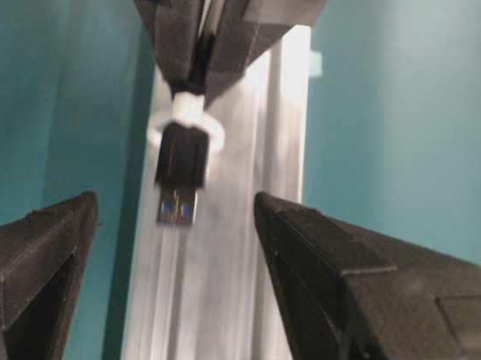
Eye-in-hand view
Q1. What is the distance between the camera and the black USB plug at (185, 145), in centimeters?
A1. About 15 centimeters.

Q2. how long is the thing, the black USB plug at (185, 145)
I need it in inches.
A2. About 1 inch.

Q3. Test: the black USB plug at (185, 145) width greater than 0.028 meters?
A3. No.

